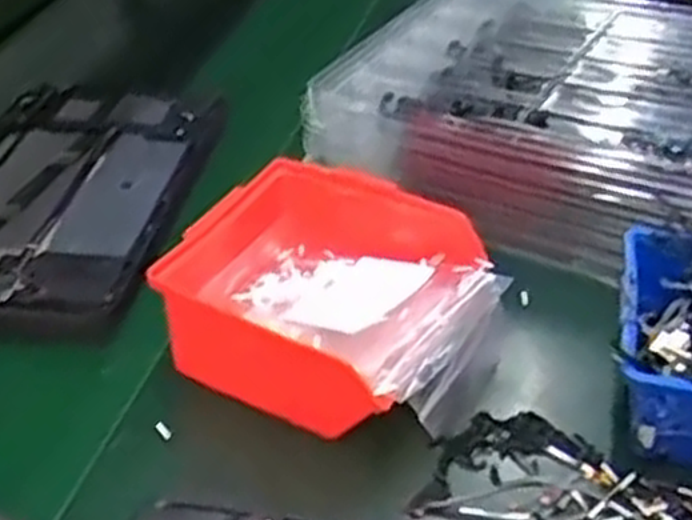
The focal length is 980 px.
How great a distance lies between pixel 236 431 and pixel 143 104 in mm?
292

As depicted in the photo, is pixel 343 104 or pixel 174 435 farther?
pixel 343 104

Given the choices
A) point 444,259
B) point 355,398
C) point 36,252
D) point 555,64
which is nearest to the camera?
point 355,398

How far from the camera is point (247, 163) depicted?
86.8cm

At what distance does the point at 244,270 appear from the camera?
0.55m

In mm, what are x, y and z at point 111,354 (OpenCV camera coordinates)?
(-125, 50, 525)

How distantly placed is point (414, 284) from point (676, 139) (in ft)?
0.58

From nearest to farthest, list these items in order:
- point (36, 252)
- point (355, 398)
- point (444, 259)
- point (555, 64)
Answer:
point (355, 398), point (444, 259), point (36, 252), point (555, 64)

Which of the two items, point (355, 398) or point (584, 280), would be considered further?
point (584, 280)

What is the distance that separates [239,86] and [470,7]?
0.803 ft

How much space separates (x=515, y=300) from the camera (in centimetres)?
55.0

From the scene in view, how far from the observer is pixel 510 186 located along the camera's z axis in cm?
56.2

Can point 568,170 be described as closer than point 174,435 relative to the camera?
No

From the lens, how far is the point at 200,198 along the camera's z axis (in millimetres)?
874

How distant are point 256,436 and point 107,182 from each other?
219 millimetres

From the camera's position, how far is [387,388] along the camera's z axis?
0.44 metres

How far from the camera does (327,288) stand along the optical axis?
0.52 m

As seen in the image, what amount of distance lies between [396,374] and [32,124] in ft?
1.17

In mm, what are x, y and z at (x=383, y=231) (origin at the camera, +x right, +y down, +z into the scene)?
(20, -16, 528)

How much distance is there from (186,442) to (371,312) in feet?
0.36

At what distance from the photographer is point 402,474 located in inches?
18.03

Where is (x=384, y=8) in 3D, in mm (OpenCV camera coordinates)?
(38, -248, 951)

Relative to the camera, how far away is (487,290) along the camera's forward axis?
1.604ft
